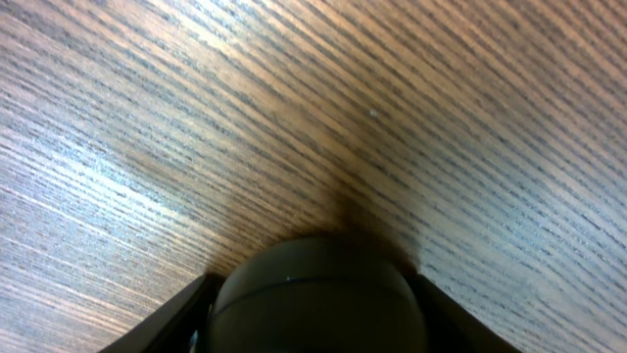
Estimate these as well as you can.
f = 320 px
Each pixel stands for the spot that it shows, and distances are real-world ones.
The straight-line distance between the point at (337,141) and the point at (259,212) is 3 centimetres.
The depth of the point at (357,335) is 6 centimetres.
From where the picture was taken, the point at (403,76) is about 8 centimetres away.
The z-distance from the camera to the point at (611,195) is 9 centimetres.
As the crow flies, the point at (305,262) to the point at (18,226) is 8 centimetres.
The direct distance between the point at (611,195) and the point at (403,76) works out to 7 centimetres.
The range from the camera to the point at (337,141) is 8 centimetres.
